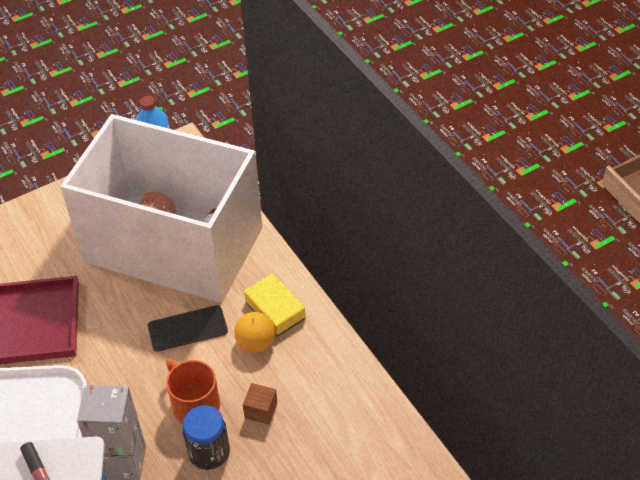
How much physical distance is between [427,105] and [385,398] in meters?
1.900

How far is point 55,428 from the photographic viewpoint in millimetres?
1961

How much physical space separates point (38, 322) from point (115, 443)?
0.408m

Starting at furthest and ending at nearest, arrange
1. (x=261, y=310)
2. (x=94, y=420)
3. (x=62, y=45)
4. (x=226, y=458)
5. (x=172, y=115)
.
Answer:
1. (x=62, y=45)
2. (x=172, y=115)
3. (x=261, y=310)
4. (x=226, y=458)
5. (x=94, y=420)

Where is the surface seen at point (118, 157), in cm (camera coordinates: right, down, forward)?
(-39.9, -16.3, 221.5)

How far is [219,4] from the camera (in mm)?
4096

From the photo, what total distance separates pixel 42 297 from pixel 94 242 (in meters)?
0.147

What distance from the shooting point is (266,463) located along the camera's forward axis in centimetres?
191.0

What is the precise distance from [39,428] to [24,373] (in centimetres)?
12.2

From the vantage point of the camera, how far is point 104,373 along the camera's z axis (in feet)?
6.680

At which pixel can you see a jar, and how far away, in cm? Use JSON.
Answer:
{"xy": [206, 437], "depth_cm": 183.1}

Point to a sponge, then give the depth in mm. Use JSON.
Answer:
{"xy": [275, 303], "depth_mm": 2081}

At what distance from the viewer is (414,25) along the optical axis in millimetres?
3990

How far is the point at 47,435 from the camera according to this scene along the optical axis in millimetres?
1953

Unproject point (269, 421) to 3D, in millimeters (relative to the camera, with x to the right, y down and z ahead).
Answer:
(-88, 317, 1953)

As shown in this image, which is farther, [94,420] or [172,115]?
[172,115]

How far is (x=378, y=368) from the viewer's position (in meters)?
2.027

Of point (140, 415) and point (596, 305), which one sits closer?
point (596, 305)

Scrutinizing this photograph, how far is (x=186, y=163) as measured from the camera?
2171 millimetres
